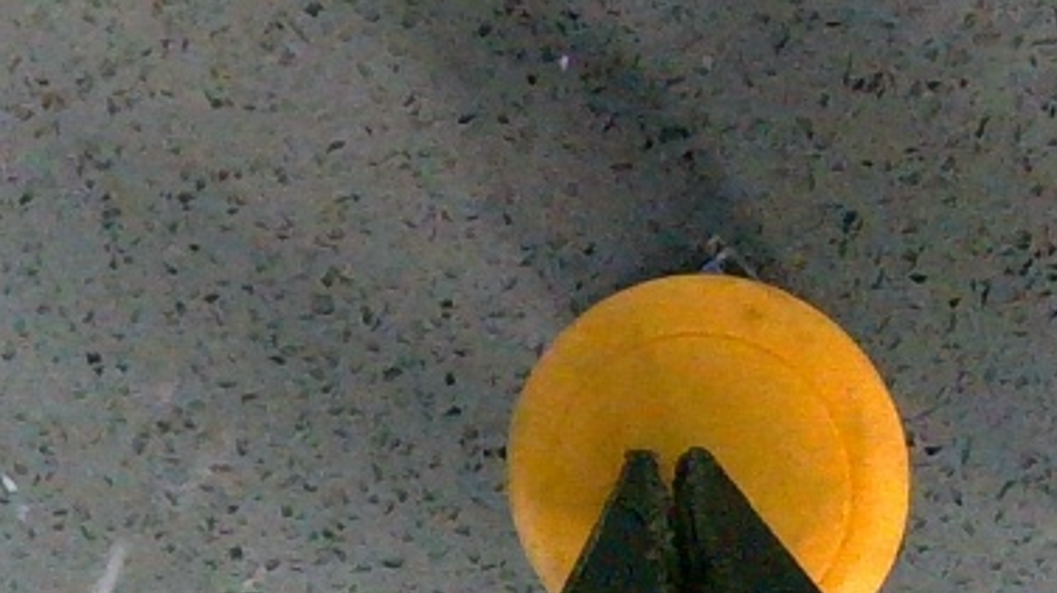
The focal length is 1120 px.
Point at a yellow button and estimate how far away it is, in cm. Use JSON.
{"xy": [746, 375], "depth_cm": 10.1}
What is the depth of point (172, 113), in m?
0.172
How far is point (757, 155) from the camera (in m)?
0.158
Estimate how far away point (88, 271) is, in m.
0.173
